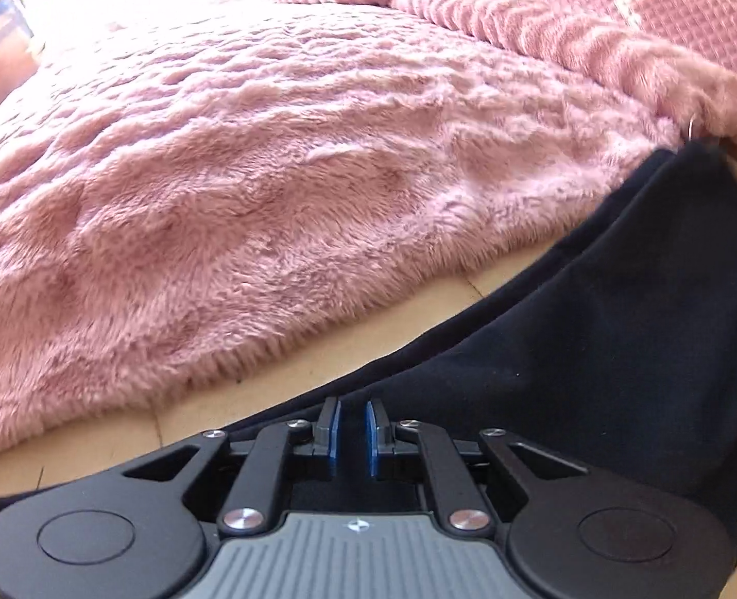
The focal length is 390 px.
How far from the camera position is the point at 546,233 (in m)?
0.259

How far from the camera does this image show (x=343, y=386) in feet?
0.596

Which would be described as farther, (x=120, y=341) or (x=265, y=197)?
(x=265, y=197)

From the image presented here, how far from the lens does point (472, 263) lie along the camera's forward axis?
236mm

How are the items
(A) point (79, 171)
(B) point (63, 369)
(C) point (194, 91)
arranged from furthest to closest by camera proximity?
(C) point (194, 91)
(A) point (79, 171)
(B) point (63, 369)

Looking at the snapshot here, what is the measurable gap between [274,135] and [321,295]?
14.3 centimetres

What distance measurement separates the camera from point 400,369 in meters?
0.191

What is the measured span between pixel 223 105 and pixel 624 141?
39.6 centimetres

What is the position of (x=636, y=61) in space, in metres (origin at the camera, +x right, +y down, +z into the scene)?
(0.374, -0.335, 0.357)

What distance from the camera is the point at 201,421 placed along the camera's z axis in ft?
0.565

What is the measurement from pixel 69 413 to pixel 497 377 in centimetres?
23.0

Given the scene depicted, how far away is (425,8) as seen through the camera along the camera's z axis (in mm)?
815

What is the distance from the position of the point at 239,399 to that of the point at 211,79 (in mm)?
334

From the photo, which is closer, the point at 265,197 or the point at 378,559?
the point at 378,559

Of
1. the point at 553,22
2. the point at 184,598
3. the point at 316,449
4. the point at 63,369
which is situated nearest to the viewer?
the point at 184,598

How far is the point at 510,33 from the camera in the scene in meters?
0.569

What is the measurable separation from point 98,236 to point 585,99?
20.71 inches

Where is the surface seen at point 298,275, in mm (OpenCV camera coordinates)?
(-38, -13, 209)

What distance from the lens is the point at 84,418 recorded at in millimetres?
165

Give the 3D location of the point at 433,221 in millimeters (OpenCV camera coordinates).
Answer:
(41, -49, 237)

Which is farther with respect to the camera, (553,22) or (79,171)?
(553,22)

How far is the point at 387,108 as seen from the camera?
305 millimetres

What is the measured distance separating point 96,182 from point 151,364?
0.153 metres
